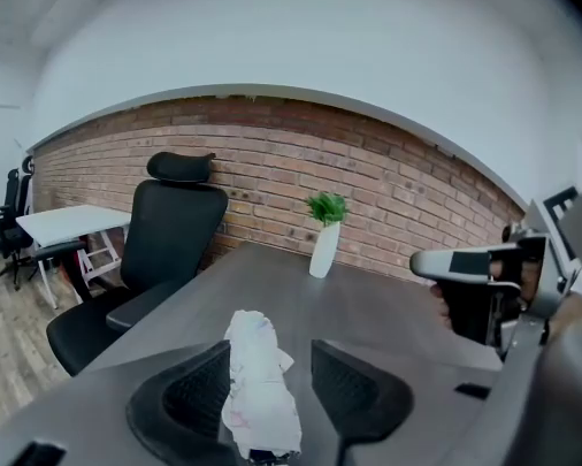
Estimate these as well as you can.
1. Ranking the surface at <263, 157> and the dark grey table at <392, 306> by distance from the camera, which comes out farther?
the surface at <263, 157>
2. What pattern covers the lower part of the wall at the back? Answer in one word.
Brick
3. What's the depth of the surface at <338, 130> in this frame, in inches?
about 28.6 inches
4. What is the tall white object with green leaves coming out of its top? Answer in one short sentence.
It is a white vase holding a green plant.
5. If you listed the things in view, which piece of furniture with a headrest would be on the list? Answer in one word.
Chair
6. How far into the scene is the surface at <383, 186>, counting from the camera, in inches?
about 29.8 inches
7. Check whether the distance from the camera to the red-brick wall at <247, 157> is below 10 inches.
nope
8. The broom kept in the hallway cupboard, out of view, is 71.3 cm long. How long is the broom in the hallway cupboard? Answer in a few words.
71.3 cm long
